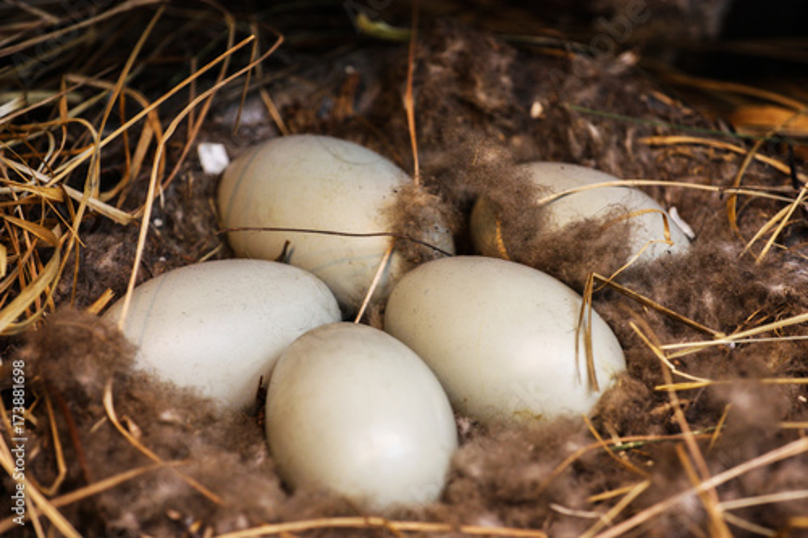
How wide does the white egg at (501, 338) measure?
Probably around 4.0 cm.
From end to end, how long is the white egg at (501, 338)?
Probably 5.8 cm.
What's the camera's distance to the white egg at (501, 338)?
It's roughly 20.9 cm from the lens.
